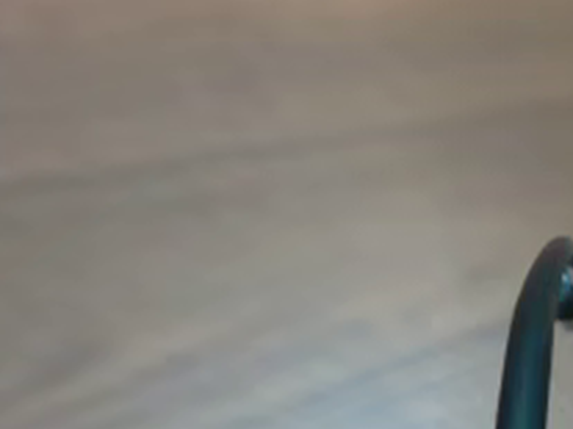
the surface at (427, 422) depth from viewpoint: 388 mm.
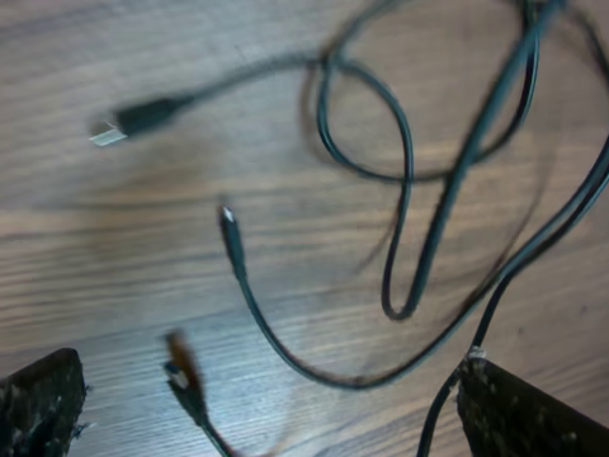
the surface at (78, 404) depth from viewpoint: 90 mm.
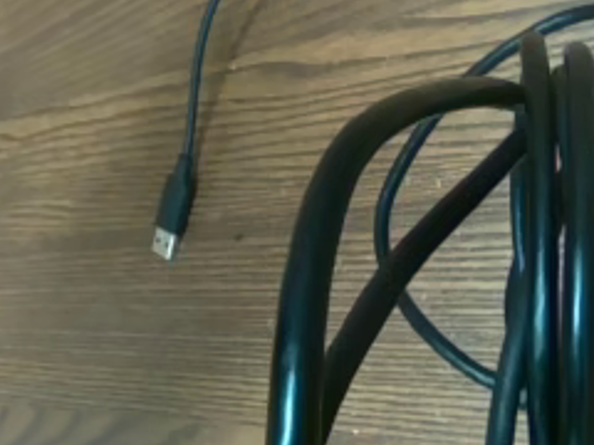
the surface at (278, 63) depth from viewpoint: 353 mm.
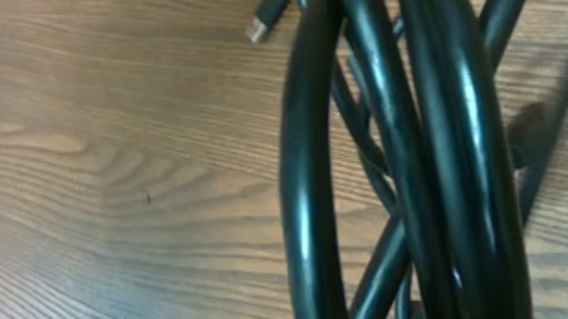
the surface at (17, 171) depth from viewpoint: 542 mm.
